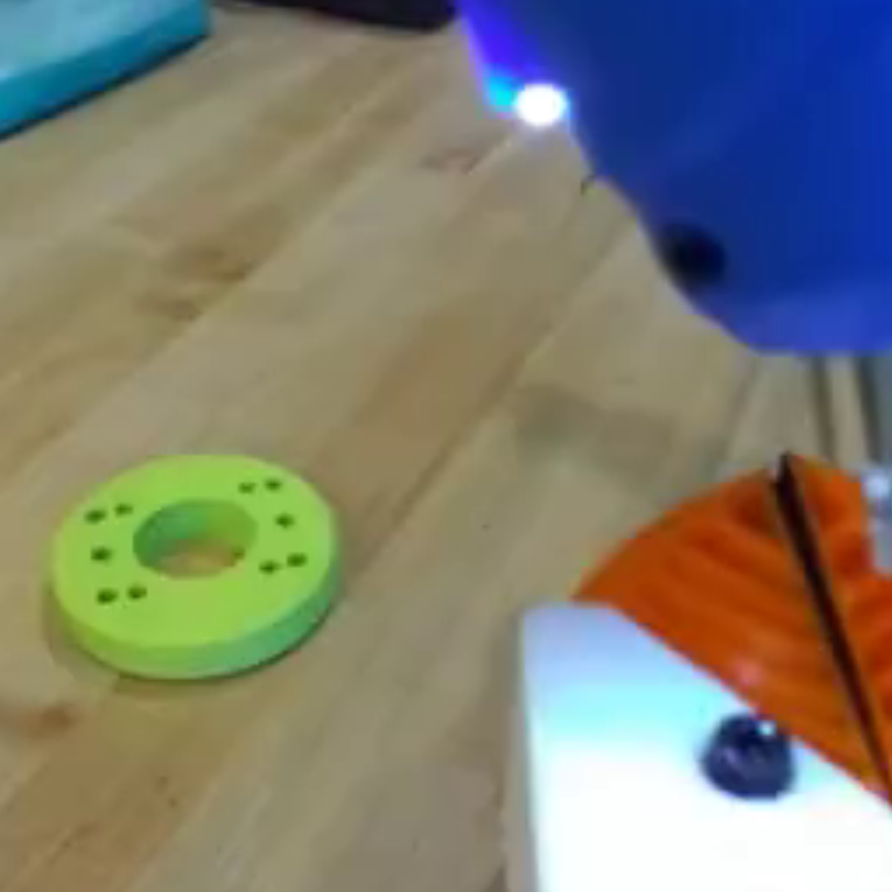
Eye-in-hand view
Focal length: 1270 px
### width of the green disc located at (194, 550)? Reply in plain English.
It's about 8.7 centimeters across.

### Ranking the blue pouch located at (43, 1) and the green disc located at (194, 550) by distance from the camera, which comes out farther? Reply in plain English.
The blue pouch is deeper.

